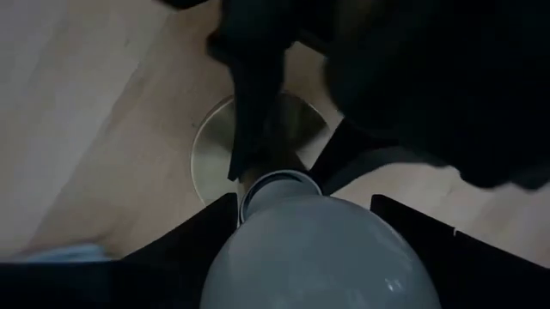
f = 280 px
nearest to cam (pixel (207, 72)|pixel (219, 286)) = Pixel (219, 286)
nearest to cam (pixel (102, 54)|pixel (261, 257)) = Pixel (261, 257)
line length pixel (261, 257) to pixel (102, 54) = 16 cm
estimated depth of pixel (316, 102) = 19 cm
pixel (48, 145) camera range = 16 cm
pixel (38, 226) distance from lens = 18 cm
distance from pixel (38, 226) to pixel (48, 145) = 6 cm
